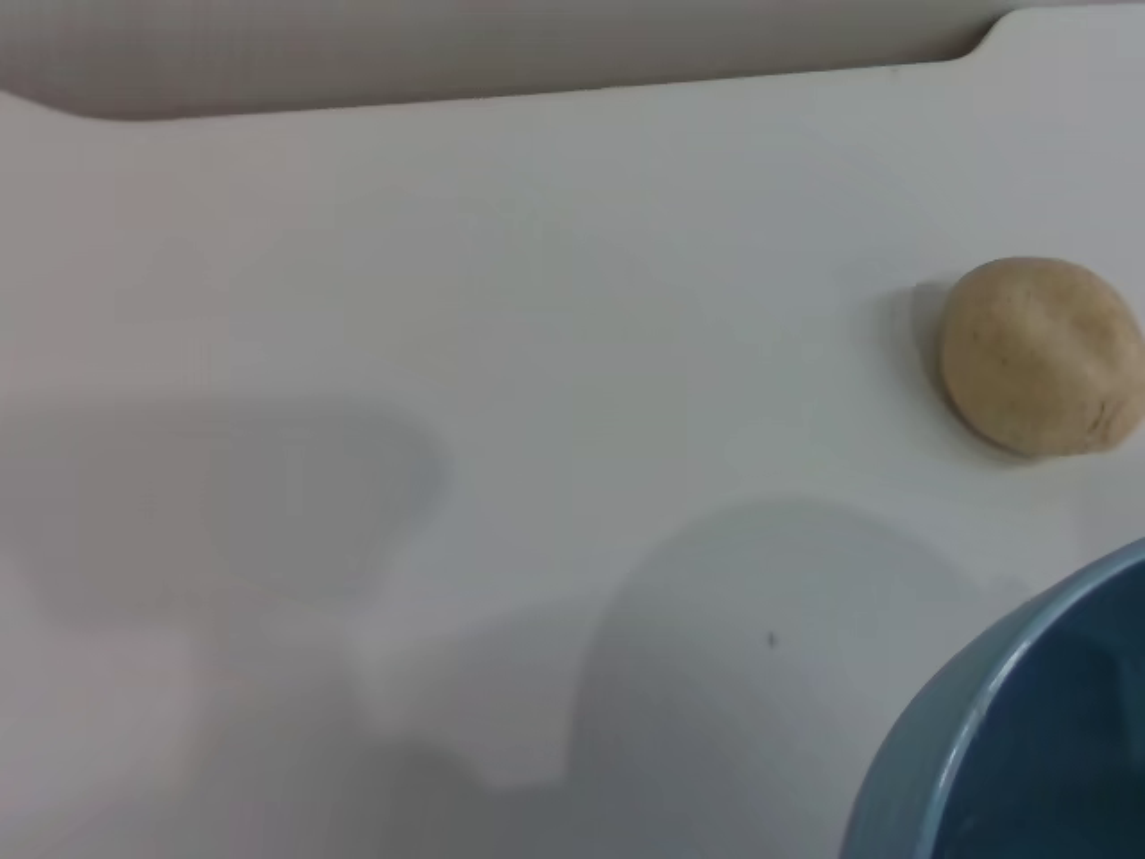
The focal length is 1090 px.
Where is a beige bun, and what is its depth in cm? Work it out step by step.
Position in the image: (1042, 357)
Endpoints: (1038, 258), (1038, 459)
Size in pixels = 459 - 258 = 201 px
Real size: about 6.1 cm
Distance = focal length * real size / size in pixels = 1090 * 6.1 / 201 = 33.1 cm
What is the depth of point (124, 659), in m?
0.236
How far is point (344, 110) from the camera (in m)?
0.320
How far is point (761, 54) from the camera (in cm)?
41.4
